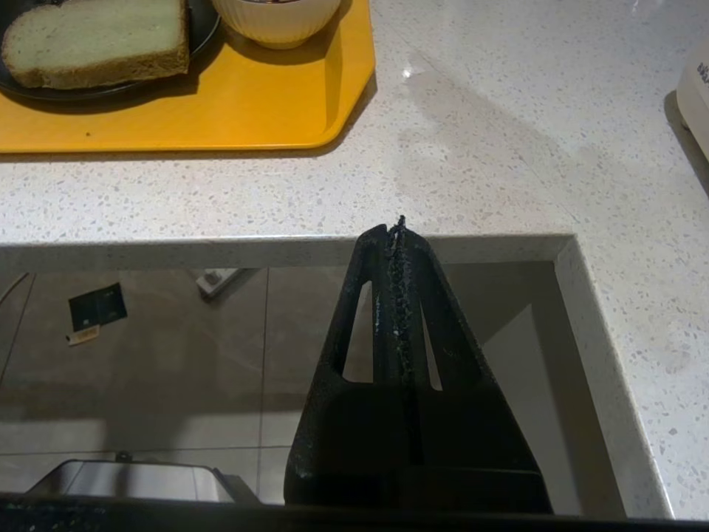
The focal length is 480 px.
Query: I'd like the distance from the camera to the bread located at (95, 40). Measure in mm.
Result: I'd estimate 343 mm.
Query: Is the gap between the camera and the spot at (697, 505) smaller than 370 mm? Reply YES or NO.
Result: YES
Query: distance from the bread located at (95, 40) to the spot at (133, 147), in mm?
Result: roughly 93 mm
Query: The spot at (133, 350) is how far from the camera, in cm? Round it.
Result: Estimated at 114 cm.
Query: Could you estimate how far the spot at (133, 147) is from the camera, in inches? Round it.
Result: 13 in.
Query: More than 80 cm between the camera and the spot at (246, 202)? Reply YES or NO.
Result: NO
